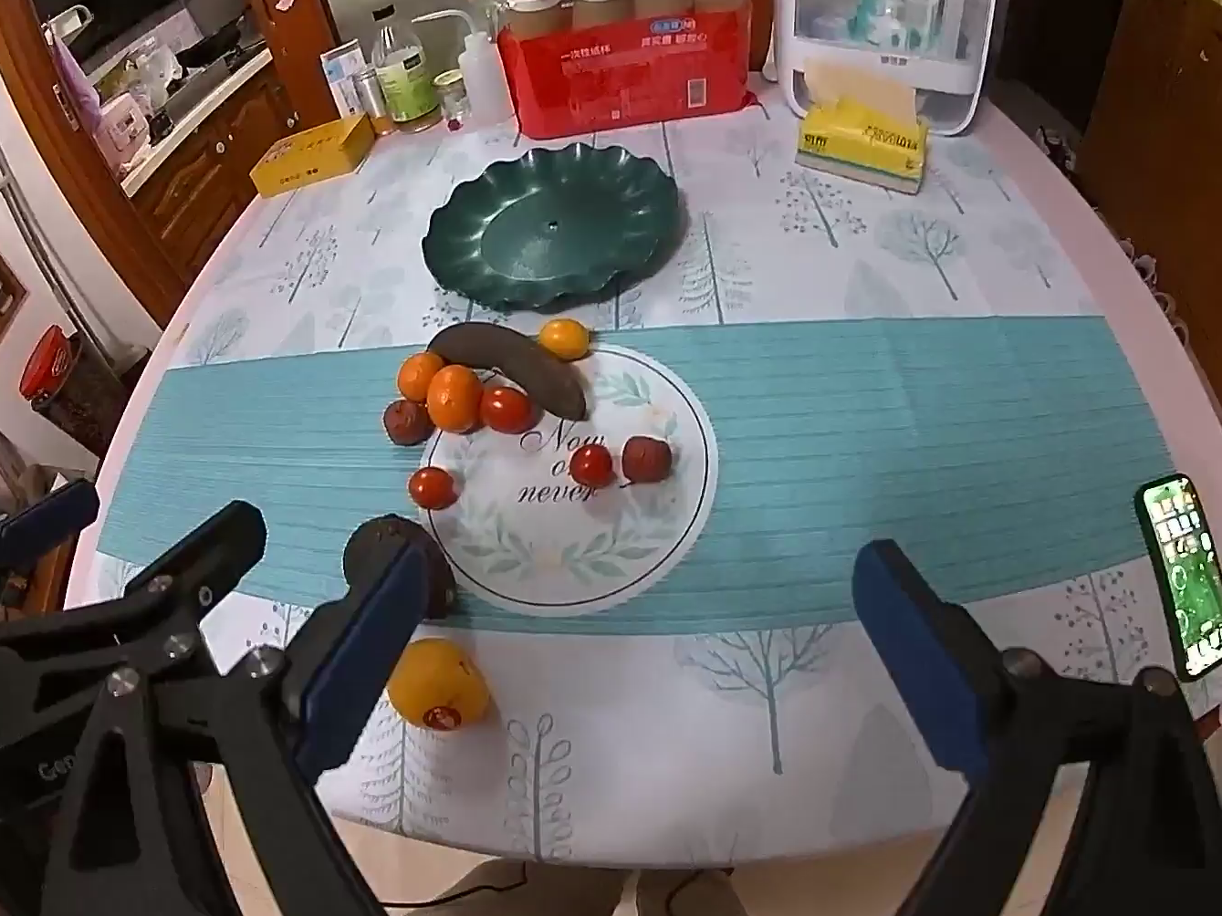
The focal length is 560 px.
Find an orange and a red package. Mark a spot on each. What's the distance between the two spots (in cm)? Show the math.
Orange: pixel (453, 399), depth ≈ 36.2 cm
Red package: pixel (671, 66), depth ≈ 56.0 cm
Gap in the image plane ≈ 40.7 cm
Depth gap = 56.0 - 36.2 = 19.8 cm
Straight-line distance = √(gap in the image plane² + depth gap²) = √(40.7² + 19.8²) = 45.3 cm
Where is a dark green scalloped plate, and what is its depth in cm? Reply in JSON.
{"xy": [548, 226], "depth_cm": 51.2}
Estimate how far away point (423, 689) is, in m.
0.239
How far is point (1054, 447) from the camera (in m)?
0.328
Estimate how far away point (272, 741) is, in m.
0.055
